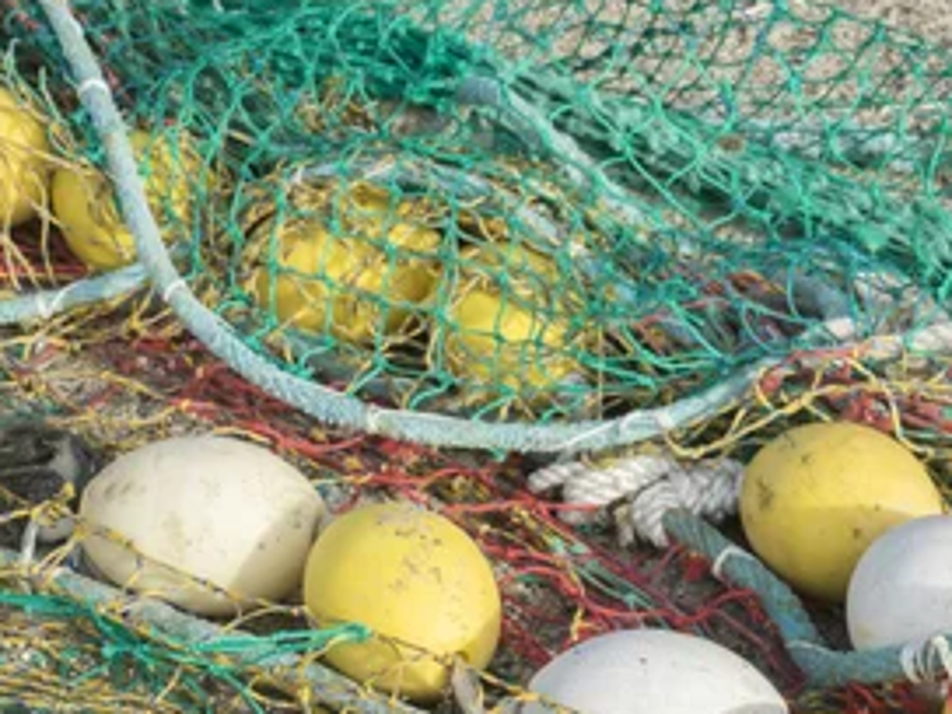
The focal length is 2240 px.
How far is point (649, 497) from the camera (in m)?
3.506
